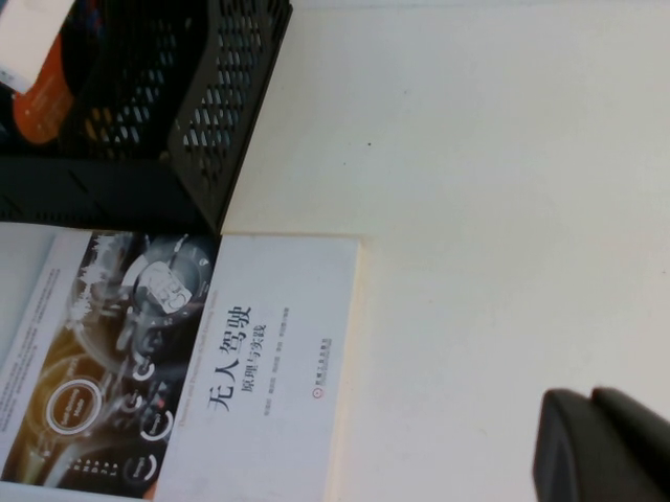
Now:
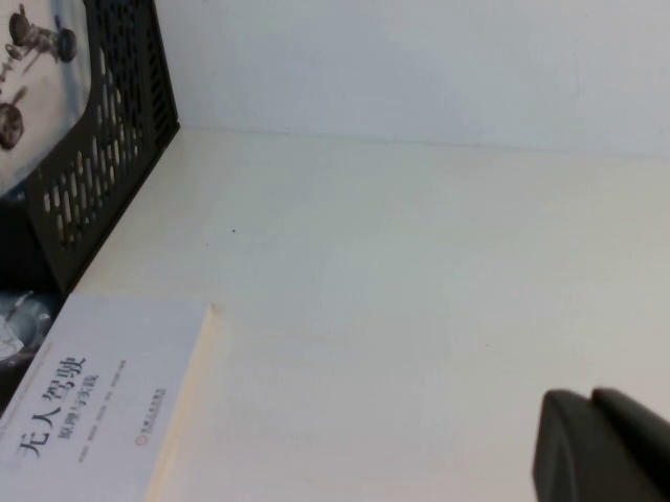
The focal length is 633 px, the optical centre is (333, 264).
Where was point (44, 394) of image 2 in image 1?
[221, 346]
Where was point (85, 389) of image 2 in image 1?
[256, 340]
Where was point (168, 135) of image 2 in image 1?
[282, 23]
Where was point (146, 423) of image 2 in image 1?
[319, 375]
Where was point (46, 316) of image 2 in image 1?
[205, 261]
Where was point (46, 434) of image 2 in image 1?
[231, 387]
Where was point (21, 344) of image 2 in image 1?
[189, 293]
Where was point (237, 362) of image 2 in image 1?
[394, 303]
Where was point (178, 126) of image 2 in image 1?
[291, 8]
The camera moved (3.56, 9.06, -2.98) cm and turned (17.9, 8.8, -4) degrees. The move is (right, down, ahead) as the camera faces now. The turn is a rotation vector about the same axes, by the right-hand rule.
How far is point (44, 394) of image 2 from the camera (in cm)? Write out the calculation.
In image 1: (221, 346)
Lens distortion: small
With the camera's turn undone = (221, 346) rotated by (-17.9, -8.8, 4) degrees = (86, 559)
Disparity in y = 559 − 394 = 165 px
Pixels from centre = 559 − 264 = 295 px
Depth = (focal length × move down − pixels from centre × move ahead) ÷ disparity = (633 × 9.06 − 295 × (-2.98)) ÷ 165 = (5734.98 − (-879.1)) ÷ 165 = 6614.08 ÷ 165 = 40.1 cm
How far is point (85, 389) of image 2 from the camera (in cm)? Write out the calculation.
In image 1: (256, 340)
Lens distortion: small
With the camera's turn undone = (256, 340) rotated by (-17.9, -8.8, 4) degrees = (128, 552)
Disparity in y = 552 − 389 = 163 px
Pixels from centre = 552 − 264 = 288 px
Depth = (focal length × move down − pixels from centre × move ahead) ÷ disparity = (633 × 9.06 − 288 × (-2.98)) ÷ 163 = (5734.98 − (-858.24)) ÷ 163 = 6593.22 ÷ 163 = 40.4 cm
